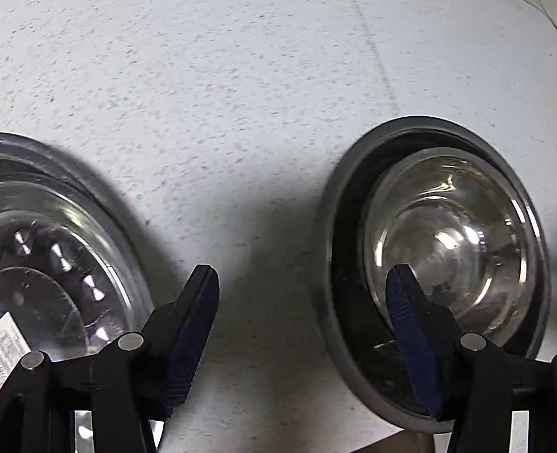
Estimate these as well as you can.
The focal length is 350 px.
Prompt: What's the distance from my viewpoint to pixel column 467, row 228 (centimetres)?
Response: approx. 19.9 centimetres

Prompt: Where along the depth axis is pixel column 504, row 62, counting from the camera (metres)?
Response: approx. 0.326 metres

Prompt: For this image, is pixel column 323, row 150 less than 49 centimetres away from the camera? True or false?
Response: true

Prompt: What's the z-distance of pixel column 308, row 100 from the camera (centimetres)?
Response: approx. 22.6 centimetres

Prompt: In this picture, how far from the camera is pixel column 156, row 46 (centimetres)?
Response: approx. 20.4 centimetres

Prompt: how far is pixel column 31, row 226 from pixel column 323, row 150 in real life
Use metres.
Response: approx. 0.177 metres

